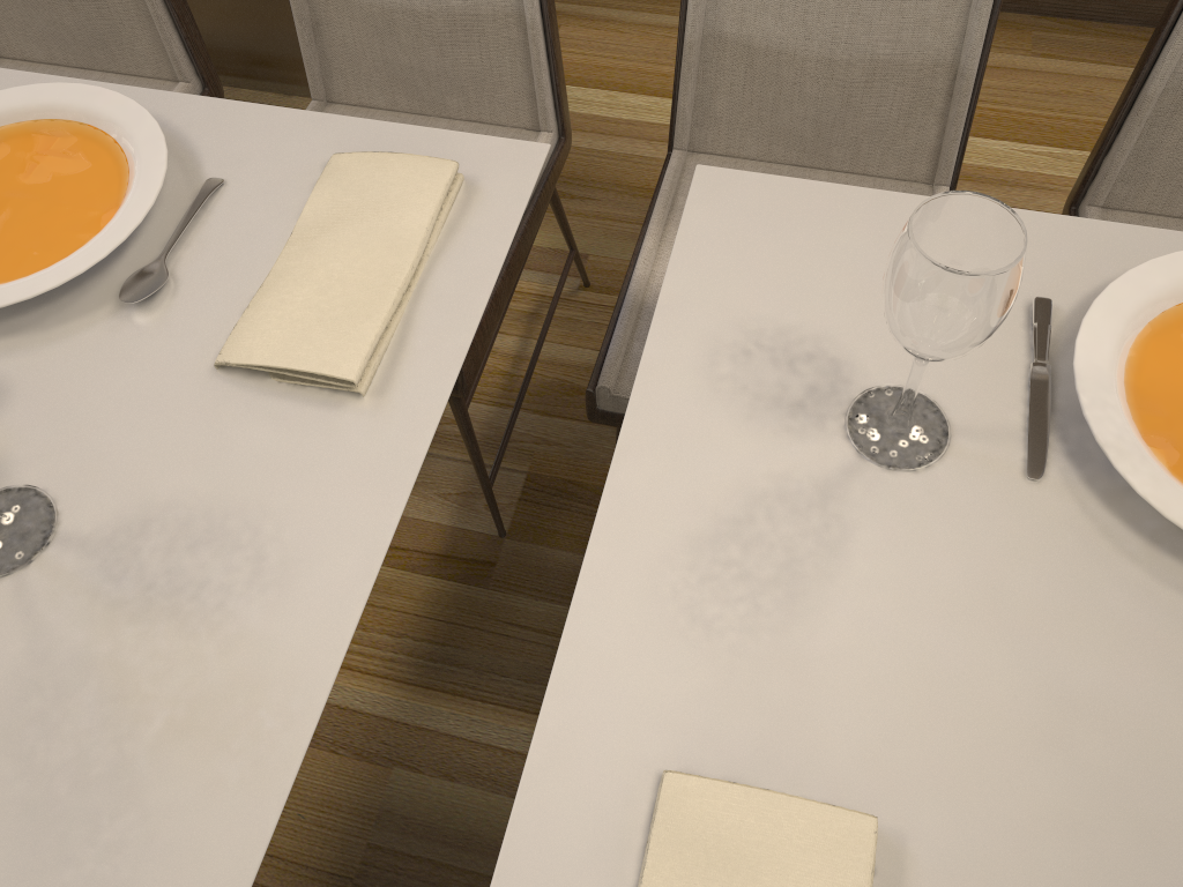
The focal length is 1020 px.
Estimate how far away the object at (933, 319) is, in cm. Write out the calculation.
Opposite edges: (975, 193), (901, 470)
Real span ≈ 20.8 cm
Apparent span = √((975 - 901)² + (470 - 193)²) = 287 px
Depth = focal length · real span / apparent span = 1020 · 20.8 / 287 = 73.9 cm
